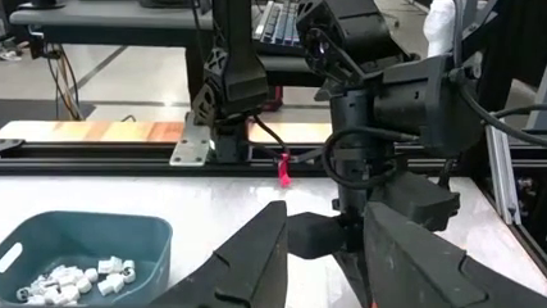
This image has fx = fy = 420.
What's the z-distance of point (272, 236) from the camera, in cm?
8.3 centimetres.

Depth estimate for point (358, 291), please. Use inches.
15.1 inches.

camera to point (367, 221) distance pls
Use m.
0.100 metres.

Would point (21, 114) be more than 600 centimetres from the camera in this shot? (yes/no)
No.

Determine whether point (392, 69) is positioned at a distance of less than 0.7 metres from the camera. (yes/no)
Yes.

